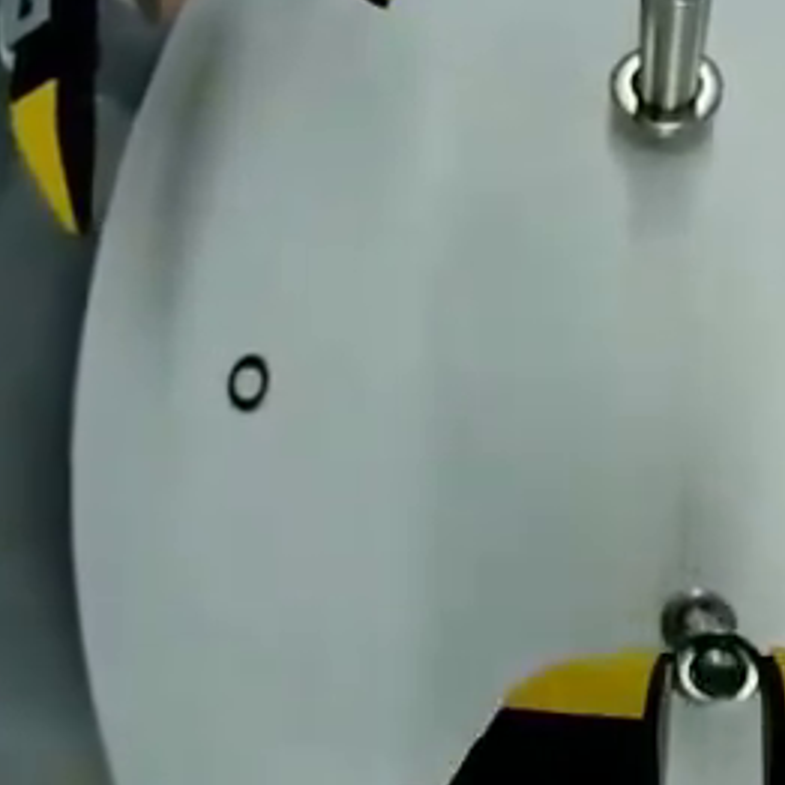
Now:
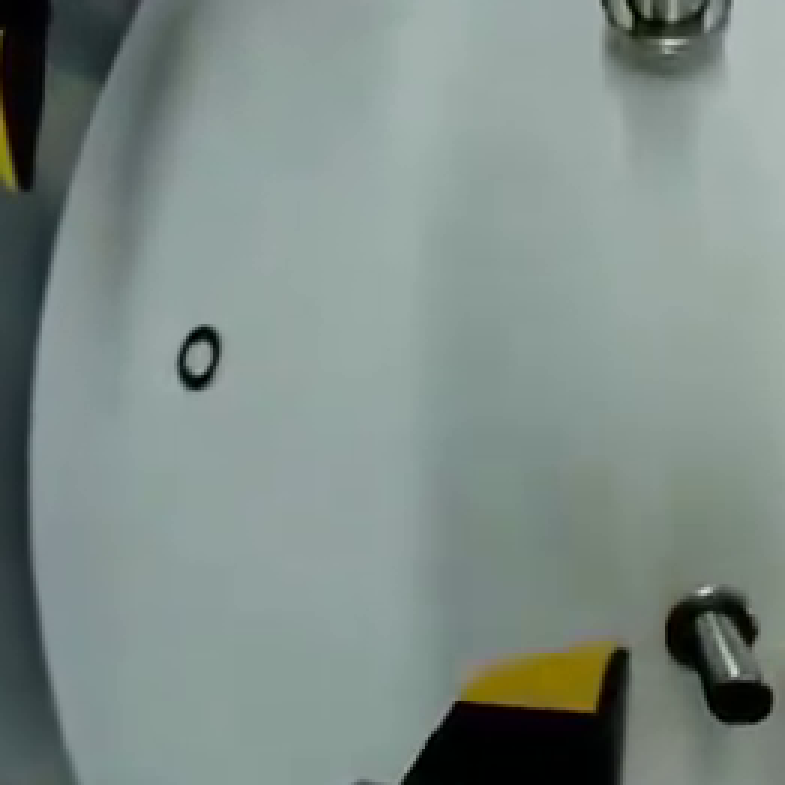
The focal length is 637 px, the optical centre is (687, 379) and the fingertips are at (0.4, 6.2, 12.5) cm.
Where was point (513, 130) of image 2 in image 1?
[530, 195]
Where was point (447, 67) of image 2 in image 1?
[470, 130]
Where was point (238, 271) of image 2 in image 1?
[277, 305]
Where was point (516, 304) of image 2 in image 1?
[531, 350]
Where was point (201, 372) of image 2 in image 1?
[250, 396]
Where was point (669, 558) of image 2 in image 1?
[663, 572]
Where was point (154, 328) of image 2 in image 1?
[200, 353]
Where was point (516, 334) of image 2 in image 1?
[531, 376]
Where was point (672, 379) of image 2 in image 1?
[665, 420]
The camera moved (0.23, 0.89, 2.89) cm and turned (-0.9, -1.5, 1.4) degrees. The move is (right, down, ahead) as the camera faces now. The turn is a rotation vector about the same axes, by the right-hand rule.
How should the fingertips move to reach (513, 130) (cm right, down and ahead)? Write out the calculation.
Same point in image 1: (530, 195)
Lens distortion: too large to triangulate
Estimated depth ≈ 16.1 cm
Right of the camera ≈ -4.8 cm
Down from the camera ≈ -6.9 cm
Offset = (right, down, depth) - fingertips = (-4.8, -6.9, 16.1) - (0.4, 6.2, 12.5) = (-5.2, -13.1, 3.6) cm
Between the fingers? no
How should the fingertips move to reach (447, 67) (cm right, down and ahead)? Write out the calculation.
Same point in image 1: (470, 130)
Lens distortion: too large to triangulate
Estimated depth ≈ 16.5 cm
Right of the camera ≈ -7.2 cm
Down from the camera ≈ -9.4 cm
Offset = (right, down, depth) - fingertips = (-7.2, -9.4, 16.5) - (0.4, 6.2, 12.5) = (-7.6, -15.6, 4.0) cm
Between the fingers? no
